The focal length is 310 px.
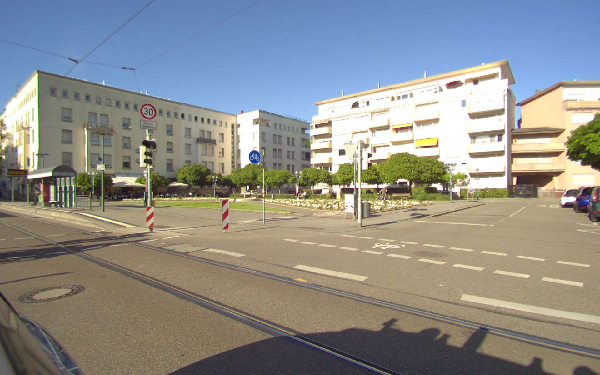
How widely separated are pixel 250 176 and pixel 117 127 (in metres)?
24.4

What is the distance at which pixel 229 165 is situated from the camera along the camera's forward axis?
233 ft

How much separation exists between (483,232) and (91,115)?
57.4 m

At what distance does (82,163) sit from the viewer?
49234mm

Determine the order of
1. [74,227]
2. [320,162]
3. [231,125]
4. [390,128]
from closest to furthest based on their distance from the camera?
[74,227] < [390,128] < [320,162] < [231,125]

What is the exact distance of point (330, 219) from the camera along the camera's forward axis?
16.7m

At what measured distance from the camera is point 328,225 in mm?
13807

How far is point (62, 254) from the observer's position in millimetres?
7669

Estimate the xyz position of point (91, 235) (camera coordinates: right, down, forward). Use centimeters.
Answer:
(-732, 170, 1119)

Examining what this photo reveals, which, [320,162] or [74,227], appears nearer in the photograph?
[74,227]

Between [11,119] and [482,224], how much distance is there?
260 ft

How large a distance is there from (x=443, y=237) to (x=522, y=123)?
5554 cm

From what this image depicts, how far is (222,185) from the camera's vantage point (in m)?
62.5

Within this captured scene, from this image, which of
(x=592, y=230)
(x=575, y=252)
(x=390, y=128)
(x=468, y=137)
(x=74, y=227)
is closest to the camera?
(x=575, y=252)

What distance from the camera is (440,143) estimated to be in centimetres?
4776

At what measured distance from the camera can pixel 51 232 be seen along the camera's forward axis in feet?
38.9

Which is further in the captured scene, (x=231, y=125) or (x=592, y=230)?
(x=231, y=125)

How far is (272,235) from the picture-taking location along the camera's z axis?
10565 mm

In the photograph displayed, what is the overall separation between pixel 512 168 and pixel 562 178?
6.27 m

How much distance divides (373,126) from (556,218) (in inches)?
1529

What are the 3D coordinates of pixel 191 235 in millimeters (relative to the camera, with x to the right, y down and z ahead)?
(-3569, 1632, 10659)

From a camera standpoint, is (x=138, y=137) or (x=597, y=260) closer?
(x=597, y=260)

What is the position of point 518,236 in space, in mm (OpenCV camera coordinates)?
(7156, 1563, 9976)
